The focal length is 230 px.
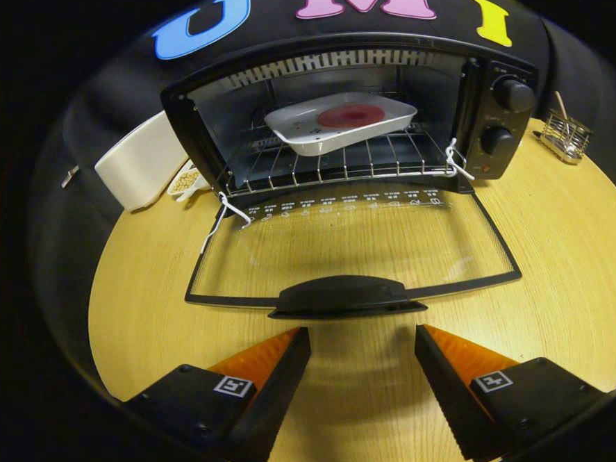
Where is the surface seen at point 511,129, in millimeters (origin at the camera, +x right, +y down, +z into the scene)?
(181, -118, 128)

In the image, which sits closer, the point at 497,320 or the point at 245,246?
the point at 497,320

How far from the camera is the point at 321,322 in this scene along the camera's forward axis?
0.17m

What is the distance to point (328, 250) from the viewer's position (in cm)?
21.1

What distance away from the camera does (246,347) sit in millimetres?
170

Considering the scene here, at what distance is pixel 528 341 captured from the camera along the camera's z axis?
97 mm

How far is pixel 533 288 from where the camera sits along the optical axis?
0.12 meters

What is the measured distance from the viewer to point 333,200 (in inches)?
9.86

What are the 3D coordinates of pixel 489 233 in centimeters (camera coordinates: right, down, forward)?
(17.8, 0.1, 17.3)

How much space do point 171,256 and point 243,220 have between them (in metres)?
0.12

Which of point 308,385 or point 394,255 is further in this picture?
point 394,255

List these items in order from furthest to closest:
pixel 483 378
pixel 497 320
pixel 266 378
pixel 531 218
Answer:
pixel 531 218 > pixel 497 320 > pixel 266 378 > pixel 483 378

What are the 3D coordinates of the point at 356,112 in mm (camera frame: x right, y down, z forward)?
(44, -147, 211)

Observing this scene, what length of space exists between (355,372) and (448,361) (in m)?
0.08

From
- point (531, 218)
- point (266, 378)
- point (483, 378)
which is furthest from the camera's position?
point (531, 218)

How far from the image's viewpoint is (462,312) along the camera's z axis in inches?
5.47

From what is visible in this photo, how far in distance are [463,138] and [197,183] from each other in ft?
1.16

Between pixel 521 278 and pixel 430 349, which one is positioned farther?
pixel 521 278

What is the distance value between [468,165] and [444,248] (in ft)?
0.34

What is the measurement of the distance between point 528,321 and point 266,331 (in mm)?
231

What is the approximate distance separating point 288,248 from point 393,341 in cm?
13.6

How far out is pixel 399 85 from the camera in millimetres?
265

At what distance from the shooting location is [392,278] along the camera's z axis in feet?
0.58
